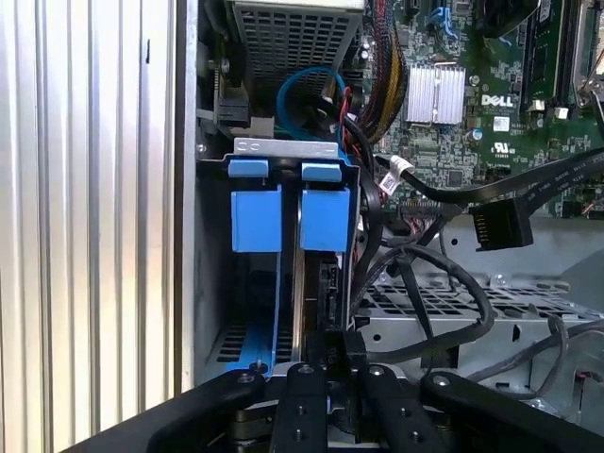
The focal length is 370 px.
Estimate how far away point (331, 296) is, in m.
0.169
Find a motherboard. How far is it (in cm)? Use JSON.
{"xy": [508, 132], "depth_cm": 29.8}
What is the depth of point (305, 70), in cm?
20.4
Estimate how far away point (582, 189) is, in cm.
30.9
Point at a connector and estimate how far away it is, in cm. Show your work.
Pixel: (502, 224)
Opposite edges: (476, 229), (529, 220)
Size in pixels = √((529 − 476)² + (229 − 220)²) = 54 px
Real size ≈ 1.4 cm
Distance from the camera = focal length × real size ÷ size in pixels = 370 × 1.4 ÷ 54 = 9.6 cm
